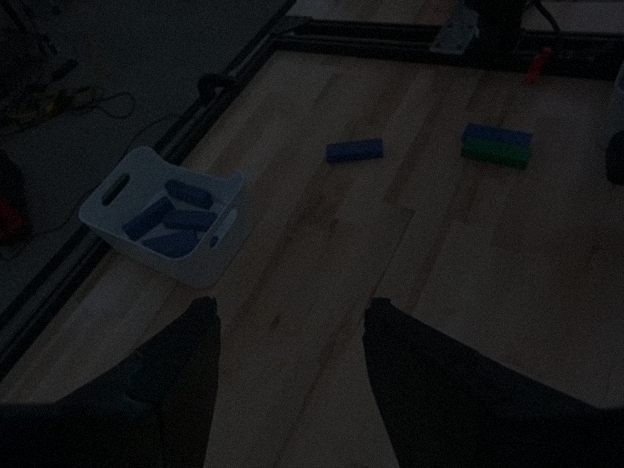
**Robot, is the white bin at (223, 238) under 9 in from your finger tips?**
no

